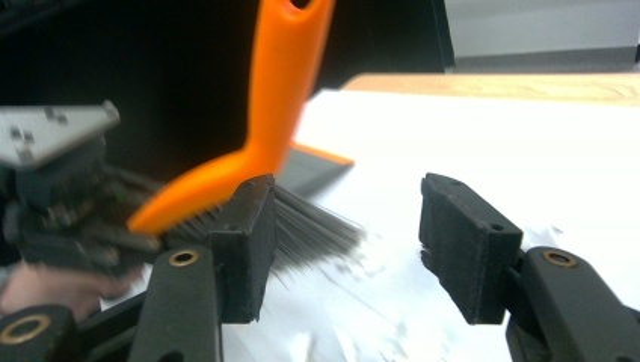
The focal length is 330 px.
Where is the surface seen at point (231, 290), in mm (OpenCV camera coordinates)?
(-19, 24, 73)

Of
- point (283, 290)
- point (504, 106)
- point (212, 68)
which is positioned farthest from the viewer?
point (212, 68)

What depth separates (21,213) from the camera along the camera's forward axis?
7.12 inches

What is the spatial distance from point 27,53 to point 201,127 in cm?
39.7

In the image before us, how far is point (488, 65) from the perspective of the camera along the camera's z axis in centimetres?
150.8

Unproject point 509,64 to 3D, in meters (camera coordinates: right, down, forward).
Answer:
(0.865, -0.531, 1.484)

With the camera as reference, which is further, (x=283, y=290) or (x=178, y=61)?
(x=178, y=61)

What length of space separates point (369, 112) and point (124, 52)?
0.660m

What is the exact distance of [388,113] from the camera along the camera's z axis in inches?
19.18

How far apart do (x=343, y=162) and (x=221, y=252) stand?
0.375 m

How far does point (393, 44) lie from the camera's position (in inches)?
50.79

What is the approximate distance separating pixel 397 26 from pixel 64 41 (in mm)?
1071

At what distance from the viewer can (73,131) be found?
18.8 cm

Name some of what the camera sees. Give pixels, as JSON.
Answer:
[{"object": "brush", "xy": [278, 91]}]

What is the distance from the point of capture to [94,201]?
8.07 inches

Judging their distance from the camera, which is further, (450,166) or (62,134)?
(450,166)

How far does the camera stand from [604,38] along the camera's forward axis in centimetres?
127.7

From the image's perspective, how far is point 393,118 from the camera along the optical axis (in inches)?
18.59
